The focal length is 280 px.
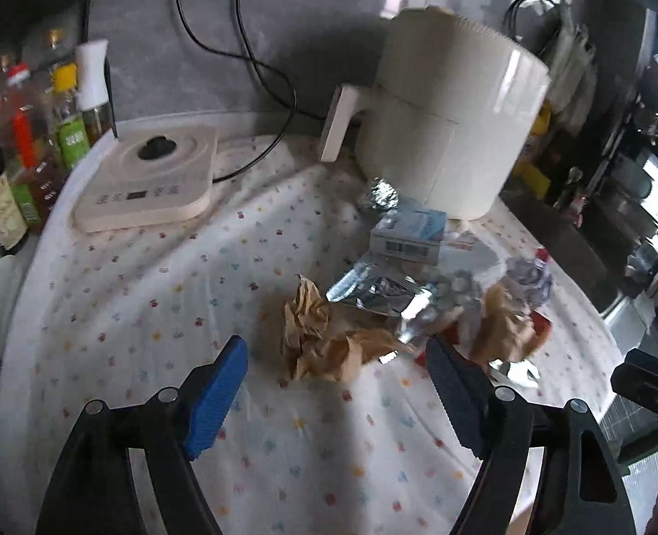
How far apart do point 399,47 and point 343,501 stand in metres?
0.423

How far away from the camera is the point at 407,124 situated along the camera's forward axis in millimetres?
278

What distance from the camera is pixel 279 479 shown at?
0.137 metres

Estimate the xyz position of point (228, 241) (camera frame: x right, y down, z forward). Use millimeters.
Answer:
(-97, -25, 262)

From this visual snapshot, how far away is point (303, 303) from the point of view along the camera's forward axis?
208 millimetres

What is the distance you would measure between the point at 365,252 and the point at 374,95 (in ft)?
0.663

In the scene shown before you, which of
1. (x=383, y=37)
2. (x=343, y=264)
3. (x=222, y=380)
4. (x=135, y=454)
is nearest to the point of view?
(x=222, y=380)

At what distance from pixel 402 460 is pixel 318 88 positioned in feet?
1.663

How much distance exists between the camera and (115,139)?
31.3 cm

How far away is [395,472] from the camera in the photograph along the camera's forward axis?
14.8cm

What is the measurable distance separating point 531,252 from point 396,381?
313mm

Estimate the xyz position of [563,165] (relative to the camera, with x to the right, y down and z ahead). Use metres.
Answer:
(0.628, -0.275, 0.528)

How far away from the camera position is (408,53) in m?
0.240

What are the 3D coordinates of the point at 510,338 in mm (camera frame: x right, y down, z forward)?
(138, 54, 180)

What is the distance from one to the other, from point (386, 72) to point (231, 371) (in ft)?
1.165

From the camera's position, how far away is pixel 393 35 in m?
0.258

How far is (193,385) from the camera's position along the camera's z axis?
0.236 ft

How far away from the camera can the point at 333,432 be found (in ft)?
0.535

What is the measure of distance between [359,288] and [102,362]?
0.698 ft

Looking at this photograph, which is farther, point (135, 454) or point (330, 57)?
point (330, 57)

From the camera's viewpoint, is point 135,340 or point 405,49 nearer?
point 135,340

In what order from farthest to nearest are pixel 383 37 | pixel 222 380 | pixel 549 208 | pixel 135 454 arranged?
1. pixel 549 208
2. pixel 383 37
3. pixel 135 454
4. pixel 222 380

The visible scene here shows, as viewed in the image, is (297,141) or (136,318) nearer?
(136,318)
